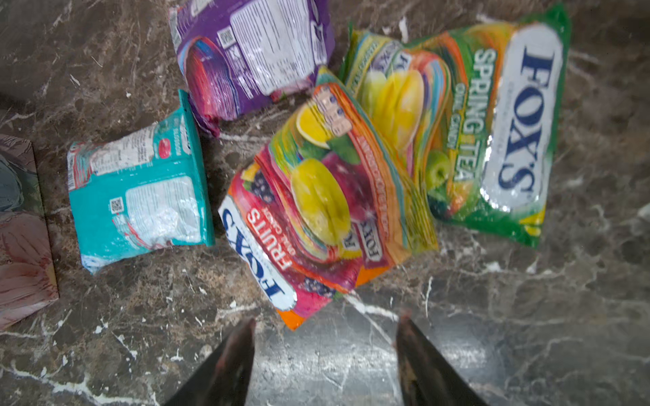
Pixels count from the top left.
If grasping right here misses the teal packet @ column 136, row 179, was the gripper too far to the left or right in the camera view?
right
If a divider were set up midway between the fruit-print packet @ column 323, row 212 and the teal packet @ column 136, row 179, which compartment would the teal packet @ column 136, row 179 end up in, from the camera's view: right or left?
left
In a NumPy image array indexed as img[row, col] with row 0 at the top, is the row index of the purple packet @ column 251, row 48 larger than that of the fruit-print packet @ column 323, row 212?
no
